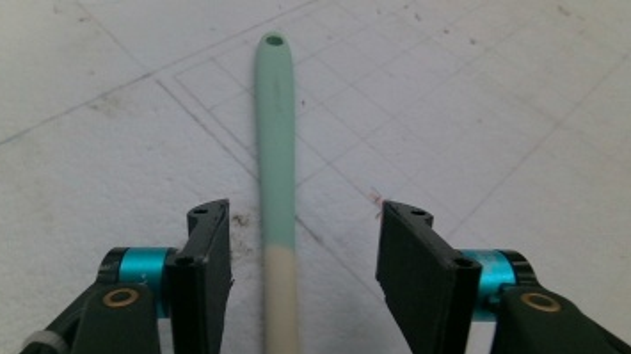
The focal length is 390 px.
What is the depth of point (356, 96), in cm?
16.6
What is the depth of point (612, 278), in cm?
13.2
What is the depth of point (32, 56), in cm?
16.0
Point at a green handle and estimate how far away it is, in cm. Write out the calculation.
Location: (274, 79)
Opposite edges: (258, 140), (294, 140)
Size in the image = 294 - 258 = 36 px
Real size ≈ 1.4 cm
Depth = focal length * real size / size in the image = 390 * 1.4 / 36 = 15.2 cm
